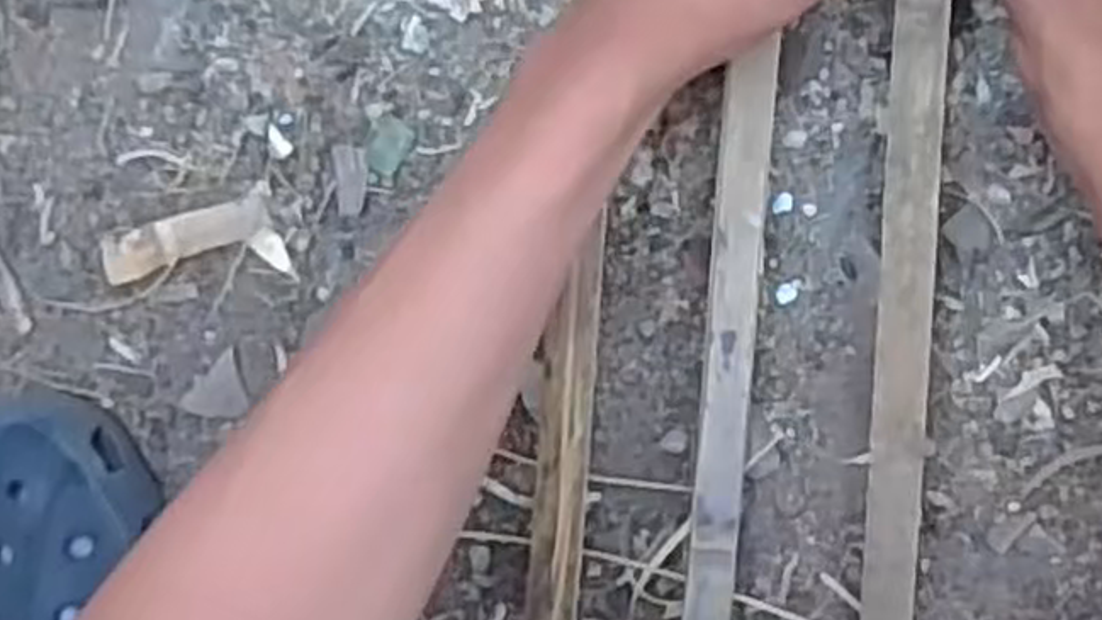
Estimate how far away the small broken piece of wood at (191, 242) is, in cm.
49.1
